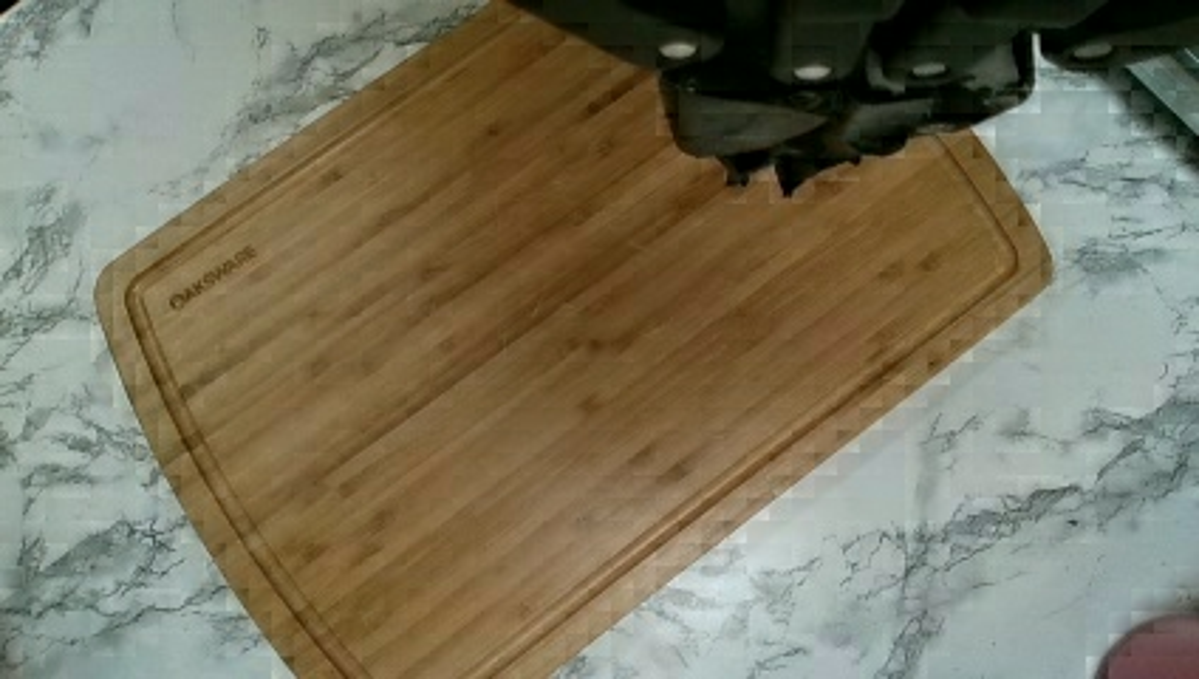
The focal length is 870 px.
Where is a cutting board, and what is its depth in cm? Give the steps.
Position in the image: (566, 369)
Endpoints: (399, 66), (722, 534)
Apparent span = √((722 - 399)² + (534 - 66)²) = 569 px
Physical span ≈ 29.3 cm
Distance = focal length × physical span / apparent span = 870 × 29.3 / 569 = 44.8 cm
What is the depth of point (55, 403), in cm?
44.8
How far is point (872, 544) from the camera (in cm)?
41.5
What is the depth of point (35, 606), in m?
0.424
